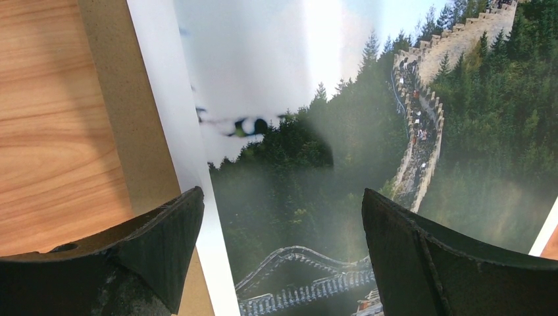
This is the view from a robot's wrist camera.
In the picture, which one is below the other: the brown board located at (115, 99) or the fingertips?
the fingertips

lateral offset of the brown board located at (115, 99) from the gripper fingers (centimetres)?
7.2 to the left

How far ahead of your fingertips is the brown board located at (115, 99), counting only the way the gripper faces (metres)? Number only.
0.018

